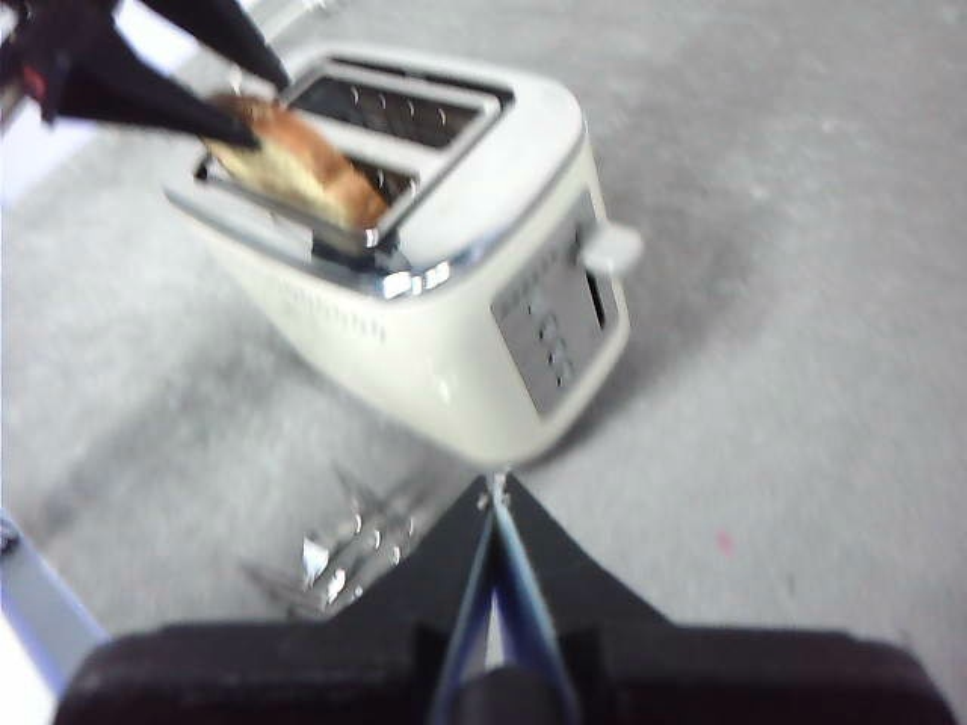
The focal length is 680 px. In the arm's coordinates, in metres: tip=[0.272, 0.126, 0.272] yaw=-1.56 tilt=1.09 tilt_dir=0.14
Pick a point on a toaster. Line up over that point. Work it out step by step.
Toaster: pixel (455, 302)
Going straight down, the gripper lands: below the picture
Gap right in the picture: about -0.040 m
Gap up in the picture: about 0.156 m
Picture right, in the arm's axes = (cos(yaw), sin(yaw)) = (cos(-1.56), sin(-1.56)) = (0.011, -1.000)
Picture up, in the arm's axes = (-sin(yaw), cos(yaw)) = (1.000, 0.011)
Move = gap right * picture right + gap up * picture up = -0.040 * (0.011, -1.000) + 0.156 * (1.000, 0.011) = (0.156, 0.042) m
Goal = tip + move = (0.272, 0.126) + (0.156, 0.042) = (0.428, 0.168) m
Distance to move = sqrt(0.156^2 + 0.042^2) = 0.162 m
Lined up already (within 0.02 m)? 0.162 >= 0.02, so no
